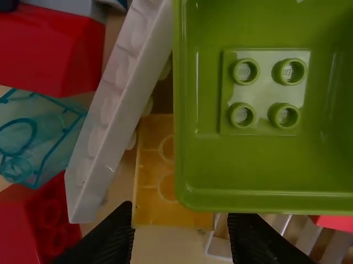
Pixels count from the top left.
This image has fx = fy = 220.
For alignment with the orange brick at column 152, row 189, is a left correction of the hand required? Yep
